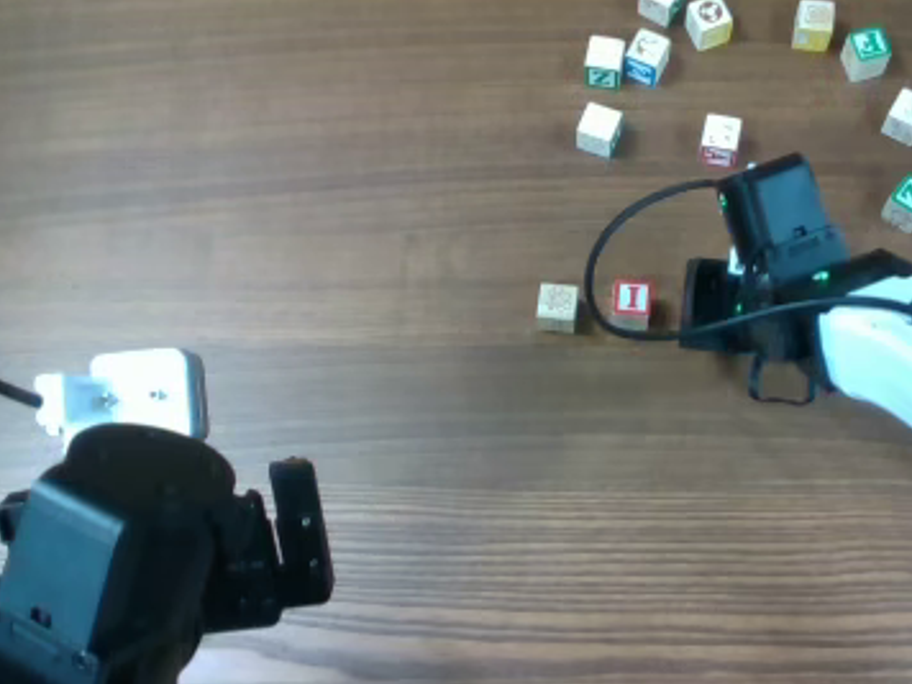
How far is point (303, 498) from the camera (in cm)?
53.7
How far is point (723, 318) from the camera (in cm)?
84.4
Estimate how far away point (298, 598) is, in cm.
54.9
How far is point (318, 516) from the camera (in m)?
0.538
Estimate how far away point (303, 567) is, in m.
0.543
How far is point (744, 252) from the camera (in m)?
0.753
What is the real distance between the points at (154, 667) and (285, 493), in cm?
11.9
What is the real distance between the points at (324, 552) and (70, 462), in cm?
16.8
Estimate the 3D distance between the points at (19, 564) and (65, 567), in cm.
1.8
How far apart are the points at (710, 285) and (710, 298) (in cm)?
0.9
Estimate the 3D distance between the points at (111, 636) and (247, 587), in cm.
12.3
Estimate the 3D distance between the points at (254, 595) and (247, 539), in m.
0.028
